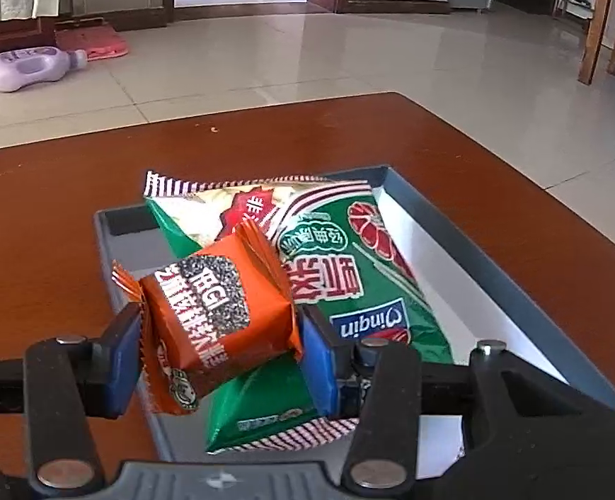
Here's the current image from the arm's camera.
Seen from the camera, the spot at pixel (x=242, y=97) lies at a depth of 157.1 cm.
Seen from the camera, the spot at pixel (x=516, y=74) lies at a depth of 223.4 cm.
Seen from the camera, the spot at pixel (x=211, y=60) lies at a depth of 179.1 cm.
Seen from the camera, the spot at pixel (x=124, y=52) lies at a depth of 174.9 cm.
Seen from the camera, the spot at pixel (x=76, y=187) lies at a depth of 32.2 cm.
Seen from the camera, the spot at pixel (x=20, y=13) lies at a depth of 138.8 cm.
